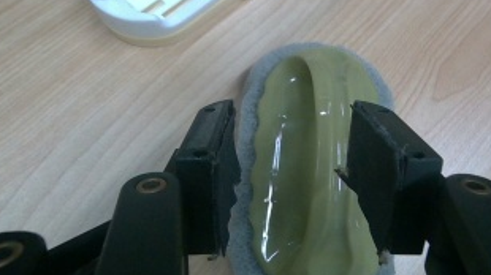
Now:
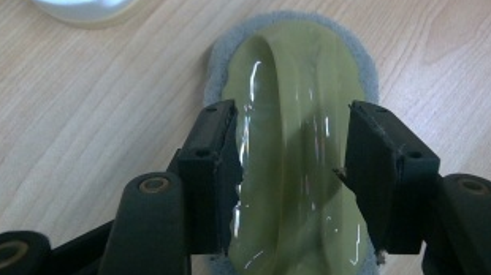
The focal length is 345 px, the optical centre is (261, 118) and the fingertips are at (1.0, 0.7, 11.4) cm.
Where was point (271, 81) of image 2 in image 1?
[305, 94]
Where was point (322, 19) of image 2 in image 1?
[347, 51]
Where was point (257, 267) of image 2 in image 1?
[283, 258]
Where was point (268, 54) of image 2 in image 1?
[304, 71]
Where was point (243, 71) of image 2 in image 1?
[278, 86]
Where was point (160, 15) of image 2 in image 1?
[205, 41]
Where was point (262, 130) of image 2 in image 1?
[294, 137]
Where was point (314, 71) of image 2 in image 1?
[343, 84]
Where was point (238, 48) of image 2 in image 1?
[274, 67]
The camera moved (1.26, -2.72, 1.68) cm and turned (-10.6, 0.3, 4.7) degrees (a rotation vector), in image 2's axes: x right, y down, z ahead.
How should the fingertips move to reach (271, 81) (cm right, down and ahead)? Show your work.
In image 1: (305, 94)
Lens distortion: small
With the camera's turn undone = (305, 94) rotated by (10.6, -0.3, -4.7) degrees = (300, 25)
Shift in y = 25 − 81 = -56 px
Pixels from centre = 25 − 118 = -93 px
Depth = (focal length × move down − pixels from centre × move ahead) / shift = (345 × (-2.72) − (-93) × 1.68) / (-56) = (-938.4 − (-156.24)) / (-56) = -782.16 / (-56) = 14.0 cm
Right of the camera = (x − centre x) × depth / focal length = (271 − 261) × 14.0 / 345 = 0.4 cm
Down from the camera = (y − centre y) × depth / focal length = (81 − 118) × 14.0 / 345 = -1.5 cm
Offset = (right, down, depth) − fingertips = (0.4, -1.5, 14.0) − (1.0, 0.7, 11.4) = (-0.6, -2.2, 2.6) cm
Would the fingertips close on that exact spot? no
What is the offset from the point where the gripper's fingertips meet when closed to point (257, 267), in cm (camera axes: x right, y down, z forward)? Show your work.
In image 1: (283, 258)
Lens distortion: small
With the camera's turn undone = (283, 258) rotated by (10.6, -0.3, -4.7) degrees = (288, 186)
Shift in y = 186 − 267 = -81 px
Pixels from centre = 186 − 118 = 68 px
Depth = (focal length × move down − pixels from centre × move ahead) / shift = (345 × (-2.72) − 68 × 1.68) / (-81) = (-938.4 − 114.24) / (-81) = -1052.64 / (-81) = 13.0 cm
Right of the camera = (x − centre x) × depth / focal length = (257 − 261) × 13.0 / 345 = -0.2 cm
Down from the camera = (y − centre y) × depth / focal length = (267 − 118) × 13.0 / 345 = 5.6 cm
Offset = (right, down, depth) − fingertips = (-0.2, 5.6, 13.0) − (1.0, 0.7, 11.4) = (-1.2, 4.9, 1.6) cm
Would the fingertips close on that exact spot? no
